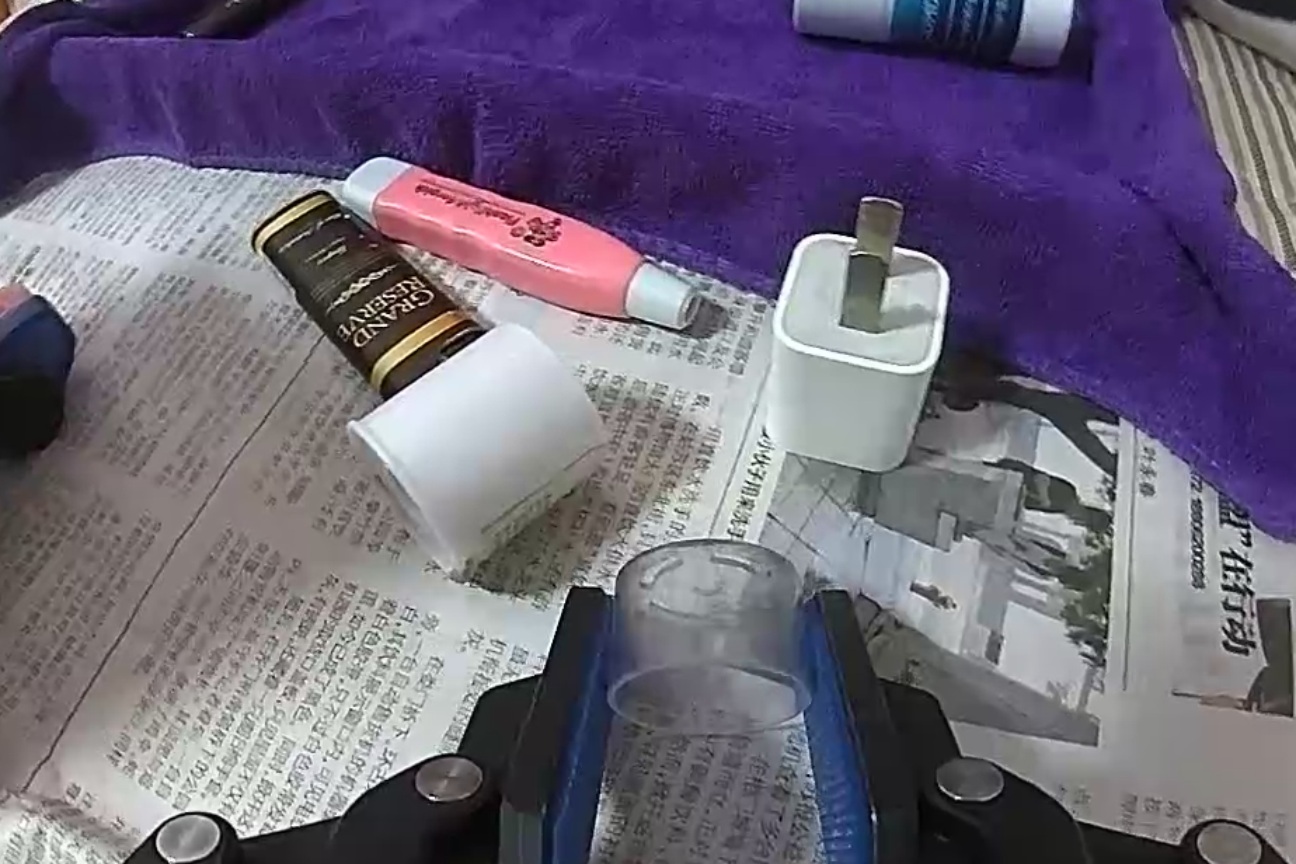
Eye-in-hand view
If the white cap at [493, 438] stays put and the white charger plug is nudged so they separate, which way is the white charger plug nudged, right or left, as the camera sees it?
right

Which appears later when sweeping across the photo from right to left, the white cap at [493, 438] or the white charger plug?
the white cap

